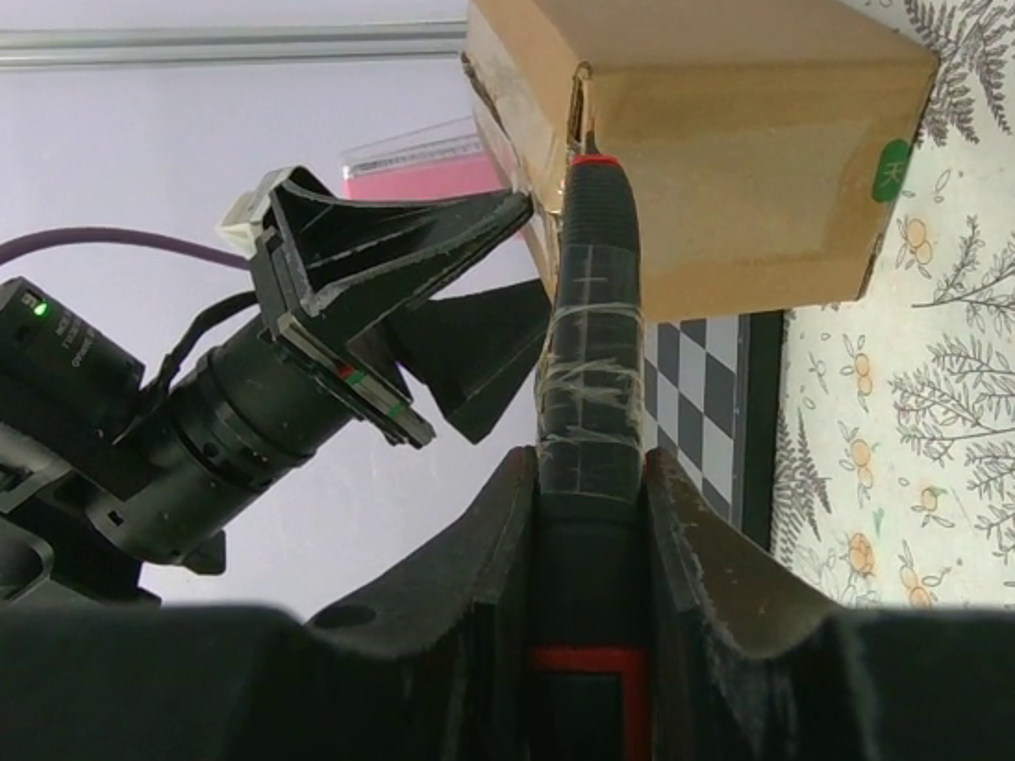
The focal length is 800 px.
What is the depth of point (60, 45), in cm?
84.0
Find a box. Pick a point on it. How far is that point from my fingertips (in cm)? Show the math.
Where the fingertips would meet: at (592, 465), depth ≈ 14.9 cm
Box: at (730, 99), depth ≈ 23.6 cm
Forward = object depth − fingertip depth = 23.6 − 14.9 = 8.7 cm
Right of the fingertips ≈ 4.0 cm
Down from the fingertips ≈ -9.7 cm
Total distance = √(forward² + right² + down²) = √(8.7² + 4.0² + (-9.7)²) = 13.6 cm
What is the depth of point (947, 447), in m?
0.271
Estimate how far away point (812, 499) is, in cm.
36.7
